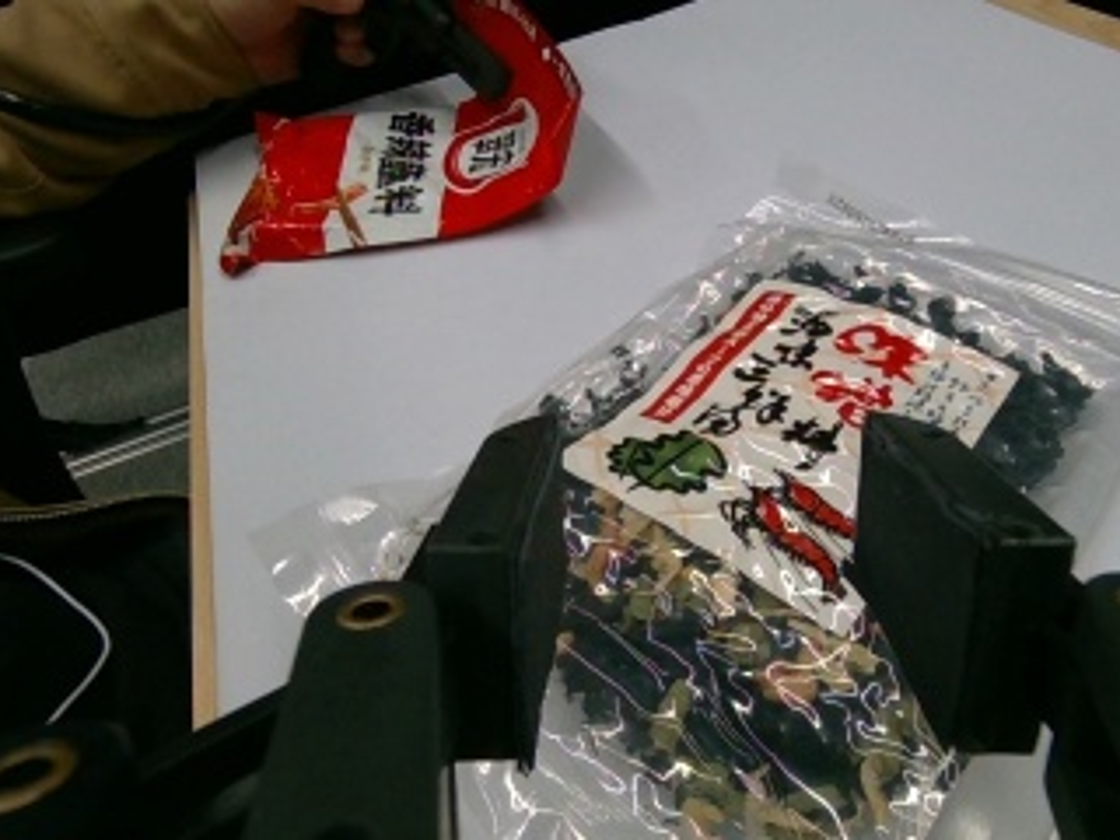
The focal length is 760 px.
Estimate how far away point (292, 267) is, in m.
0.380
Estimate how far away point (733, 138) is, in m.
0.411
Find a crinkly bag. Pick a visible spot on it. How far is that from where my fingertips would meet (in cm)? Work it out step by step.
Where the fingertips would meet: at (706, 464), depth ≈ 11.2 cm
Crinkly bag: at (372, 180), depth ≈ 40.4 cm
Forward = object depth − fingertip depth = 40.4 − 11.2 = 29.2 cm
Right of the fingertips ≈ -15.4 cm
Down from the fingertips ≈ -13.4 cm
Straight-line distance = √(forward² + right² + down²) = √(29.2² + (-15.4)² + (-13.4)²) = 35.6 cm
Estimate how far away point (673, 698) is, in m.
0.181
